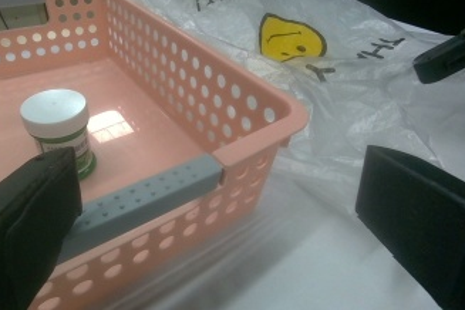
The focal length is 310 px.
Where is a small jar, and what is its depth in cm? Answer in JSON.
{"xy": [54, 113], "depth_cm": 19.1}
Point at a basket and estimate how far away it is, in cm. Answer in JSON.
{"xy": [182, 107], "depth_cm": 25.8}
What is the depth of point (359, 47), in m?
0.40
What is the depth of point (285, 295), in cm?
17.1
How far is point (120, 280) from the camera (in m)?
0.16
